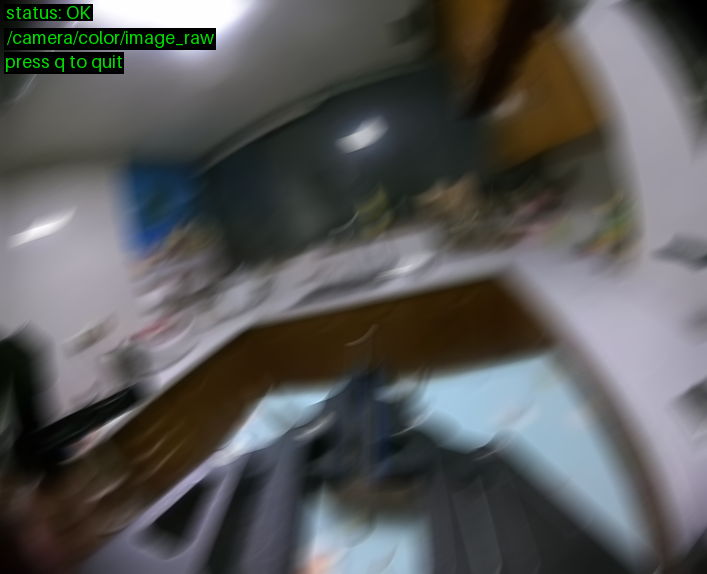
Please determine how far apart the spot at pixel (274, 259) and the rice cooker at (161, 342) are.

1.22 meters

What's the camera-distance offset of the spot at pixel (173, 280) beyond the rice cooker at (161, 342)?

0.69 meters

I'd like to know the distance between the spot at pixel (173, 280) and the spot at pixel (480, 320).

2.10 meters

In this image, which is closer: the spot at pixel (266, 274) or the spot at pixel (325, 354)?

the spot at pixel (325, 354)

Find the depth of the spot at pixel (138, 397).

0.17 meters

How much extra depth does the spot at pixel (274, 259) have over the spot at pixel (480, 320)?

0.89 meters

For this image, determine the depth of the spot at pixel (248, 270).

2.11 meters

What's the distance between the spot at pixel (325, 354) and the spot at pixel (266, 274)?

0.96 meters

